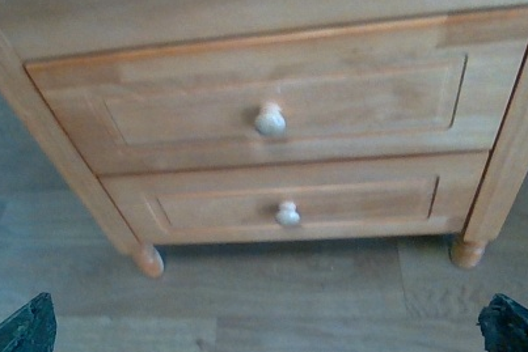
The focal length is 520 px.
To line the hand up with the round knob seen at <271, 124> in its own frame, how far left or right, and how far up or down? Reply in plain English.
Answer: It's 0.033 m to the right and 0.095 m down in the gripper's frame.
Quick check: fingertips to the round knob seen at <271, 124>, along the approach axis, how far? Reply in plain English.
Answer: Something like 0.312 m.
